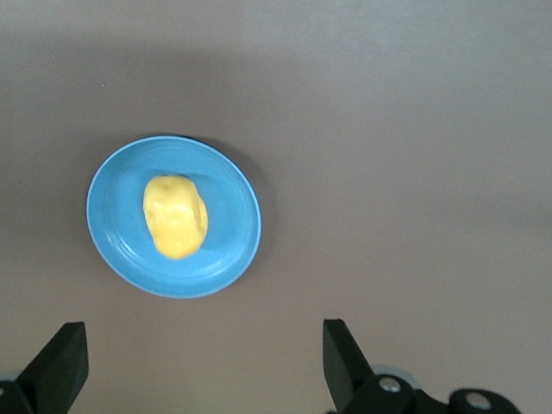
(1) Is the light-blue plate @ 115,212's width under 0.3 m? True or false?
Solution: True.
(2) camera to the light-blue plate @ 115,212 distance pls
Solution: Roughly 0.466 m.
